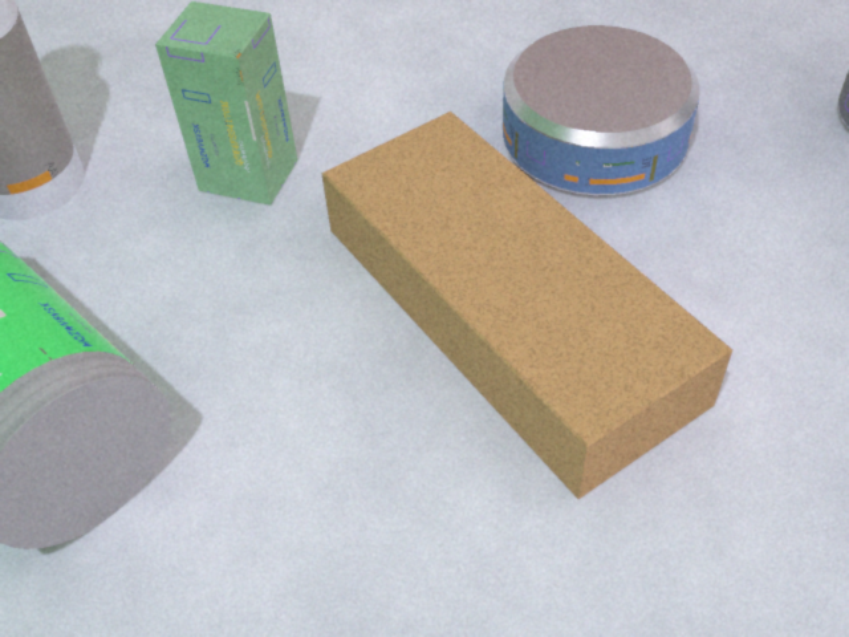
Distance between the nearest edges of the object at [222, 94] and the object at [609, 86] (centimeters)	9.5 cm
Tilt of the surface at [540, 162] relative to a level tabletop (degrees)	90 degrees
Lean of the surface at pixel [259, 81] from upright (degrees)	0 degrees
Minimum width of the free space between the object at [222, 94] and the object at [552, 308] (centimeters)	3.3 cm
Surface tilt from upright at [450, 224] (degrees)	90 degrees
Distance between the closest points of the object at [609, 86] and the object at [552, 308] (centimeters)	2.3 cm
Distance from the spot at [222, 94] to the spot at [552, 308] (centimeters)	15.9 cm
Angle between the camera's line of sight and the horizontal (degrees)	50 degrees
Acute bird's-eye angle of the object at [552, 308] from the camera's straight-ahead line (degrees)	32 degrees
